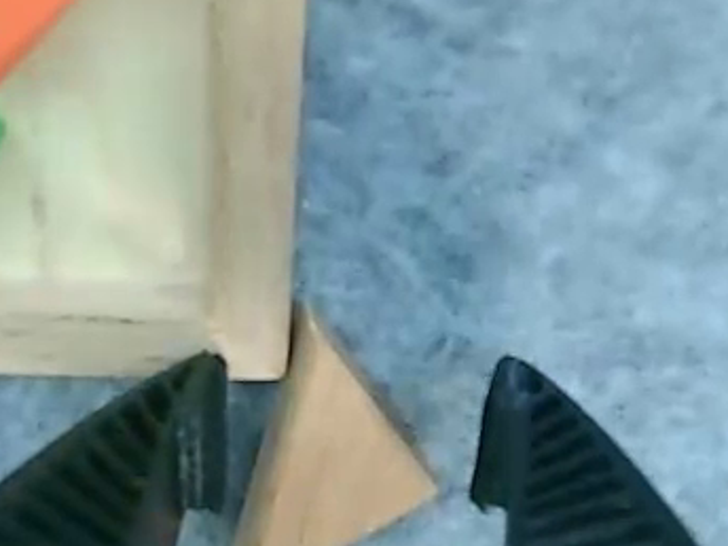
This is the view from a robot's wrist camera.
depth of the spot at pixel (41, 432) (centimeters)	13
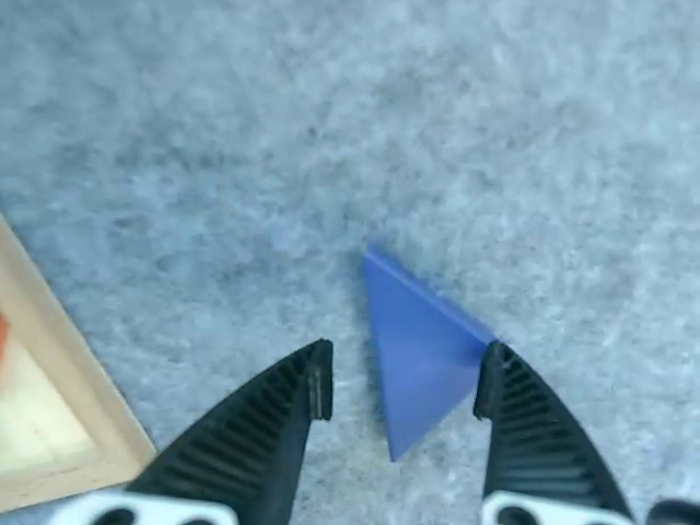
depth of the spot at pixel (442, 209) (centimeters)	12
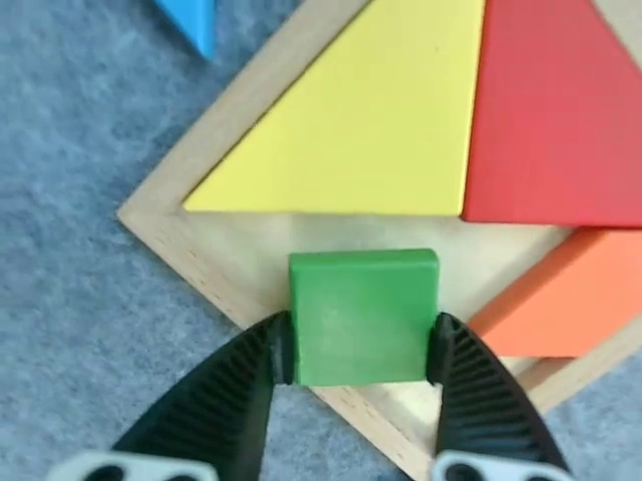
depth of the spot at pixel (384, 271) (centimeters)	11
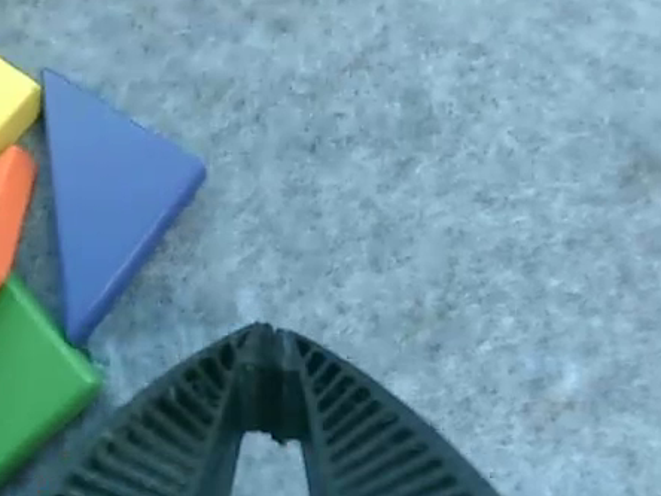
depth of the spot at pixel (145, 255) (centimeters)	15
